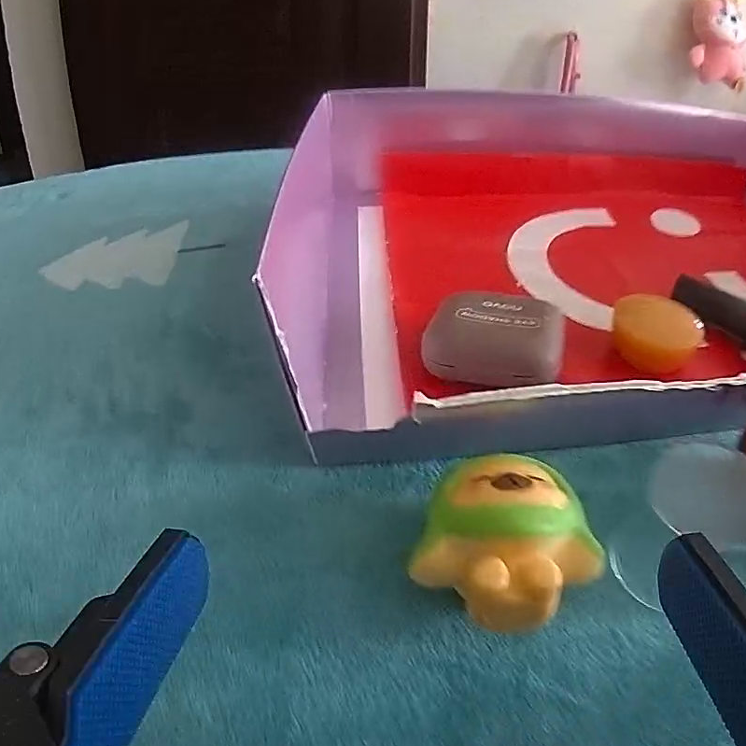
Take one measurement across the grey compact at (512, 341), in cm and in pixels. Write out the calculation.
Real size ≈ 4.7 cm
Edges: (424, 332), (563, 347)
Size in pixels = √((563 − 424)² + (347 − 332)²) = 140 px
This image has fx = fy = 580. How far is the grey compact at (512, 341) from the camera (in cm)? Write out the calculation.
Depth = focal length × real size ÷ size in pixels = 580 × 4.7 ÷ 140 = 19.5 cm
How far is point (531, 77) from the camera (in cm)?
114.3
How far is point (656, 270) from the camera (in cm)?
27.8
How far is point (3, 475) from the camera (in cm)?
16.4
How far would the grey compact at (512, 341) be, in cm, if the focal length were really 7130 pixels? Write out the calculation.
Depth = focal length × real size ÷ size in pixels = 7130 × 4.7 ÷ 140 = 239.4 cm
